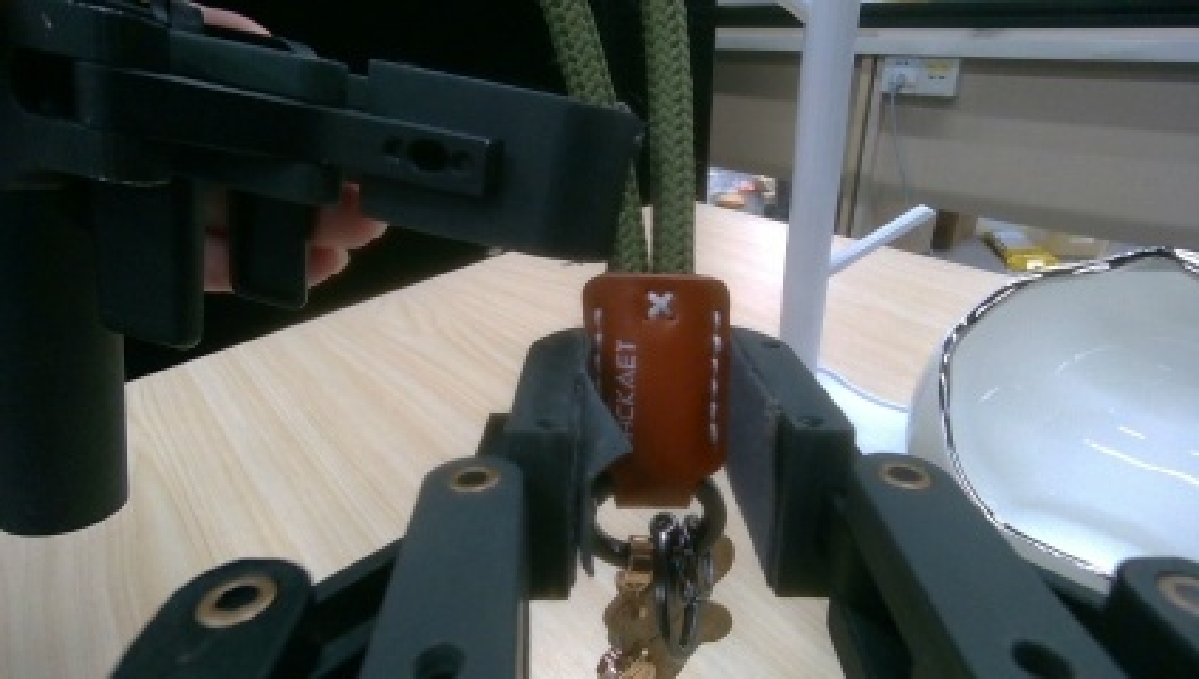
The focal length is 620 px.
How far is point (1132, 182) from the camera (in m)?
1.276
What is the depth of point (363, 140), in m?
0.088
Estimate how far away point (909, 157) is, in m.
1.549
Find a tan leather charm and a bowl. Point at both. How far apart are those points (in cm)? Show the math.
Tan leather charm: at (654, 321), depth ≈ 8.1 cm
Bowl: at (1056, 417), depth ≈ 21.9 cm
Difference across the image ≈ 16.0 cm
Depth difference = 21.9 - 8.1 = 13.8 cm
Total distance = sqrt(difference across the image^2 + depth difference^2) = sqrt(16.0^2 + 13.8^2) = 21.1 cm
